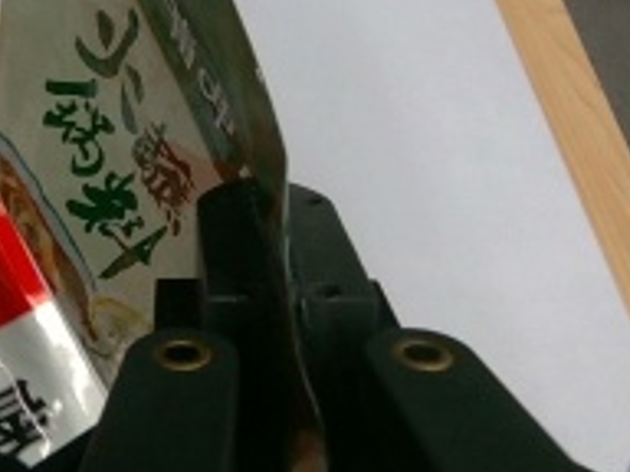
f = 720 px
How far does the camera sit from the spot at pixel <566, 358>? Report lengths in mm.
Answer: 411
Is the spot at pixel <480, 204> in front of the spot at pixel <296, 332>, as seen from the camera? (Y/N)
Answer: N
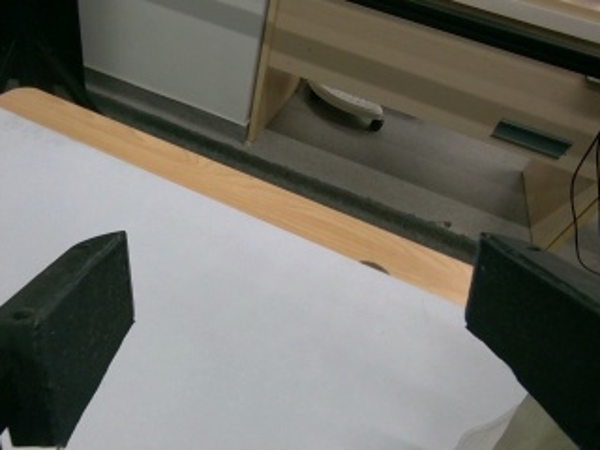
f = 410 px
How far does the camera sit from the spot at pixel <235, 162>? Report lengths in mm.
Answer: 1522
Is the spot at pixel <246, 45> in front of the sheet at <149, 310>, as seen from the camera? (Y/N)
Answer: N
